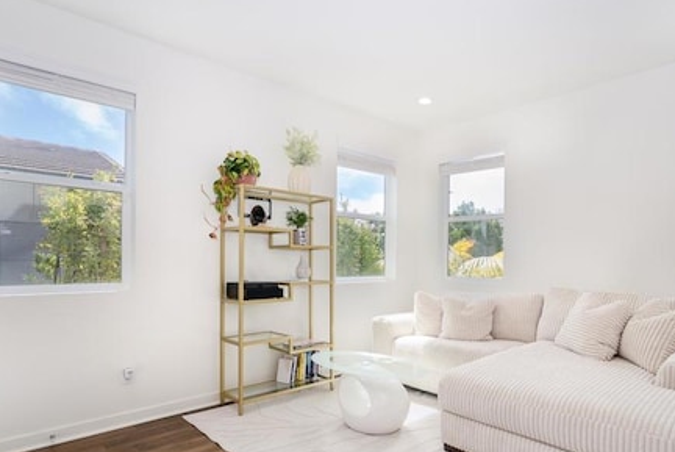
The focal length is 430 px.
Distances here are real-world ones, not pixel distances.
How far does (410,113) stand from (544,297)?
223 cm

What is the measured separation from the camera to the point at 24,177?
2855mm

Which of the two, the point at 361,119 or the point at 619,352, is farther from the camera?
the point at 361,119

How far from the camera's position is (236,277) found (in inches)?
140

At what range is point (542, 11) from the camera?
2507mm

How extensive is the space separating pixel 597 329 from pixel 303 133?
2857 mm

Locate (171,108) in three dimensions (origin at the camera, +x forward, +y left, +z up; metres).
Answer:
(3.36, 1.15, 0.81)

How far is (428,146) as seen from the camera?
15.9 feet

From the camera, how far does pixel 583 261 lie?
3.38 m

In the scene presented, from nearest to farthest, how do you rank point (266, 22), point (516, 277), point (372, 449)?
1. point (372, 449)
2. point (266, 22)
3. point (516, 277)

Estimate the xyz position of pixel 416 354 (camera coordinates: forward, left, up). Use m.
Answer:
(3.50, -0.69, -1.09)

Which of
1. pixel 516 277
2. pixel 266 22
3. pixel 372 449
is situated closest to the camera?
pixel 372 449

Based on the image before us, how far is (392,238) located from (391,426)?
2382 millimetres

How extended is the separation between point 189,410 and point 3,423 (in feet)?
3.34

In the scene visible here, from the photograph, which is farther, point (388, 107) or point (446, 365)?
point (388, 107)

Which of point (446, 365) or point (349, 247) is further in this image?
point (349, 247)

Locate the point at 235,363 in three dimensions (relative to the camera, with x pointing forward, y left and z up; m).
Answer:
(3.48, 0.79, -1.11)

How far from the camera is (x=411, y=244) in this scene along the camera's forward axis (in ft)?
15.7

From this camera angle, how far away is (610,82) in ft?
11.0

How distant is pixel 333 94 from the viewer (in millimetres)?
4024

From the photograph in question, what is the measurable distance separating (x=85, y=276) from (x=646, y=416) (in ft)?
10.7

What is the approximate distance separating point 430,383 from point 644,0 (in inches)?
116

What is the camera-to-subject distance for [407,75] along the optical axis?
11.6ft
